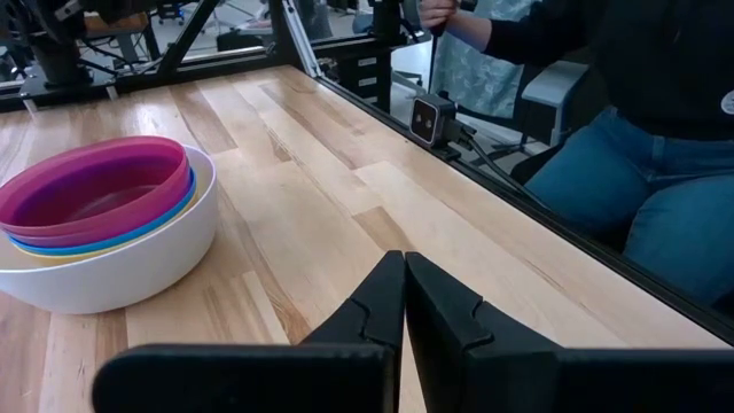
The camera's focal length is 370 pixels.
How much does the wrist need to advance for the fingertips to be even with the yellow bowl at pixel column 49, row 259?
101 millimeters
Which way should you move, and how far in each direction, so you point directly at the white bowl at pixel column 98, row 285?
left by 179 millimeters, then down by 66 millimeters
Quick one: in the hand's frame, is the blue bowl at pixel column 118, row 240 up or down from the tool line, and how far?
down by 41 millimeters
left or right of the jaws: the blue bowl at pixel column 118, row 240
left
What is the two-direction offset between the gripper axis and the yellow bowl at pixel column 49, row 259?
left by 204 millimeters, then down by 49 millimeters
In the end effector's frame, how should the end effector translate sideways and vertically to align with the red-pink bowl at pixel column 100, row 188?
left by 238 millimeters, then down by 33 millimeters
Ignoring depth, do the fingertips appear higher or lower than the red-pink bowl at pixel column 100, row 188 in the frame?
lower
